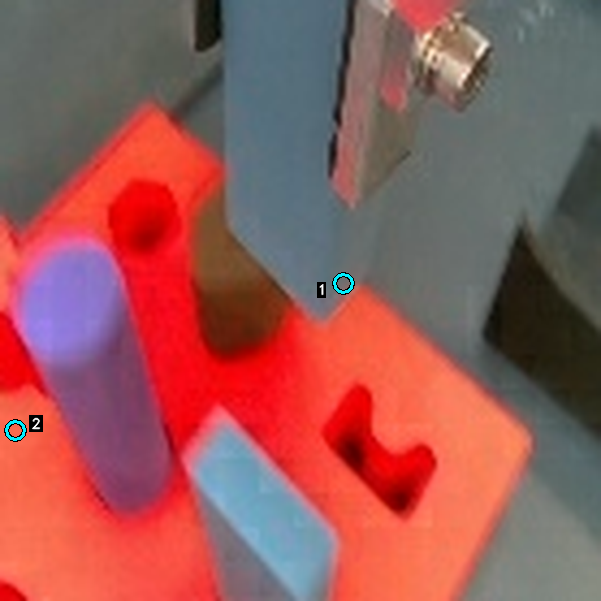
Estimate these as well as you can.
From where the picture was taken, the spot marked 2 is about 0.289 m away.
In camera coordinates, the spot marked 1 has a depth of 0.187 m.
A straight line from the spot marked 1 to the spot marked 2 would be 0.175 m long.
